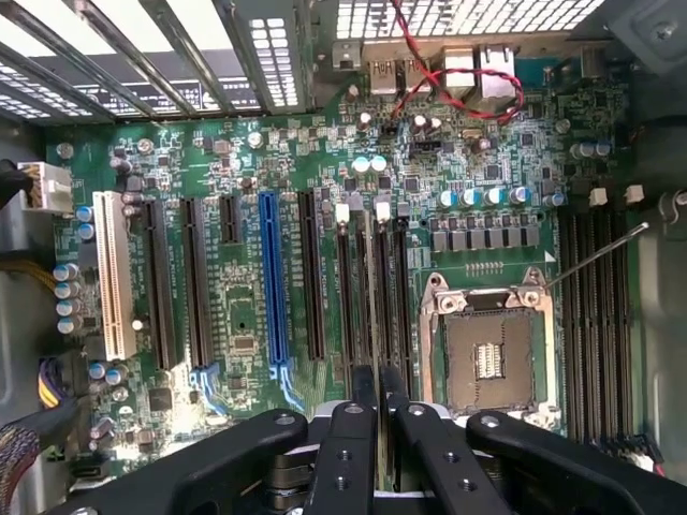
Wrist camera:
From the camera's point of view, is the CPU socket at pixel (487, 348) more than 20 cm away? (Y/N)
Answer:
Y
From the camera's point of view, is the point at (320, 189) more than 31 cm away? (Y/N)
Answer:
N
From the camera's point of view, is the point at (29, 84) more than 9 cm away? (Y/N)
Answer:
Y
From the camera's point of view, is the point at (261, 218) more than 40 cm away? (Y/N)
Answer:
N
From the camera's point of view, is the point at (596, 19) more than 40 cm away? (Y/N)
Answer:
N
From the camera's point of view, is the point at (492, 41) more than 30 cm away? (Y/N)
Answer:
N
